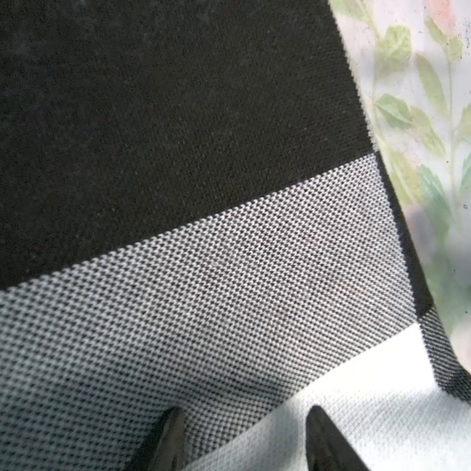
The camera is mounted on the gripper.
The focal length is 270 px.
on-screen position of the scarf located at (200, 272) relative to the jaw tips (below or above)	above
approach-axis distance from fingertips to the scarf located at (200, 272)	0.01 m
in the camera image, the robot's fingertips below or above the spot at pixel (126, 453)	above
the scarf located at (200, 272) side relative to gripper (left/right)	left
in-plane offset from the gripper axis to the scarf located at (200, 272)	0.01 m left and 0.05 m up
